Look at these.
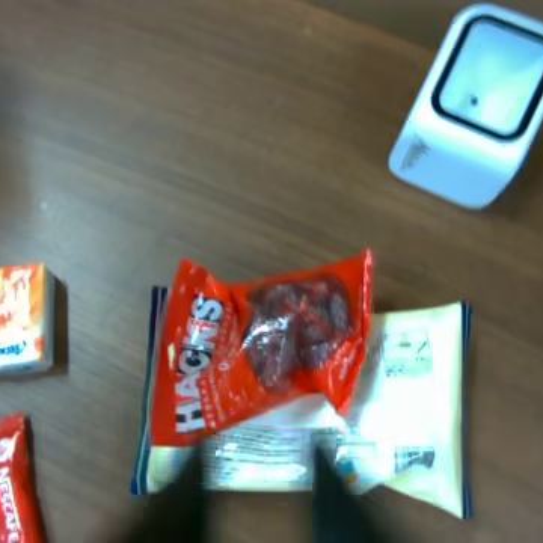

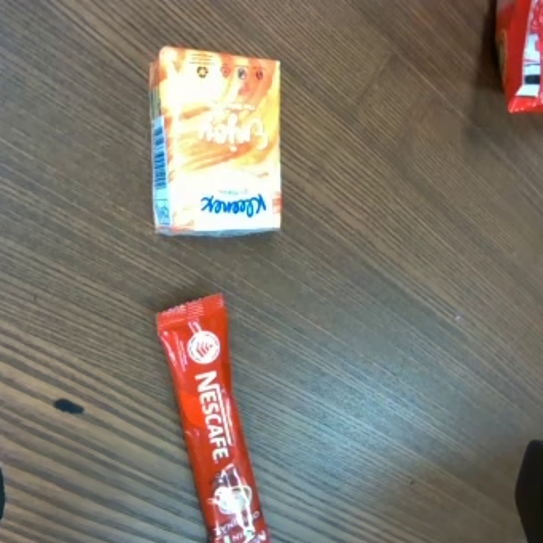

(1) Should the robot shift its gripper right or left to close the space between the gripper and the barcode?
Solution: Left
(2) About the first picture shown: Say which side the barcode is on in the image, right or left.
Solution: Right
